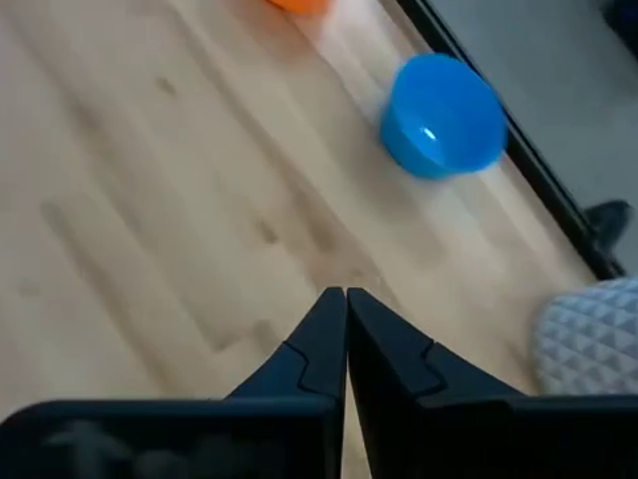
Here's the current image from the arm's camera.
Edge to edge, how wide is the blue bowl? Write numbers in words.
Eleven centimetres
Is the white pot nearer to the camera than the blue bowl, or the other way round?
The white pot
